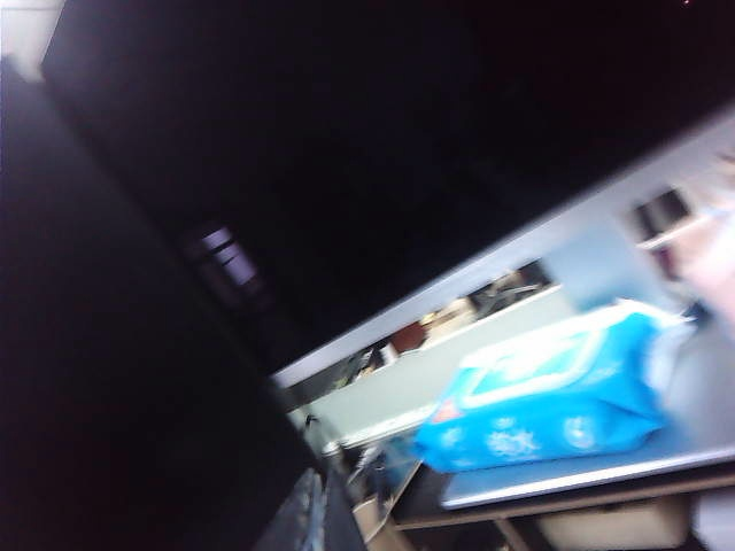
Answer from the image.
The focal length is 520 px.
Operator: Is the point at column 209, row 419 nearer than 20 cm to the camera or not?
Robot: Nope.
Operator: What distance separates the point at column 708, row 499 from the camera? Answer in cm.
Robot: It's about 32.4 cm away.
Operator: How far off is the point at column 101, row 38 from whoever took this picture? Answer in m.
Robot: It's 0.495 m away.
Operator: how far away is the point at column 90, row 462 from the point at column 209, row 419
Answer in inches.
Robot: That's roughly 4.6 in.
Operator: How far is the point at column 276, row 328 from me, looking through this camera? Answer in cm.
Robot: I'd say 53.3 cm.
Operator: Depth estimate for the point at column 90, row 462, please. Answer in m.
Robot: Its depth is about 0.520 m.
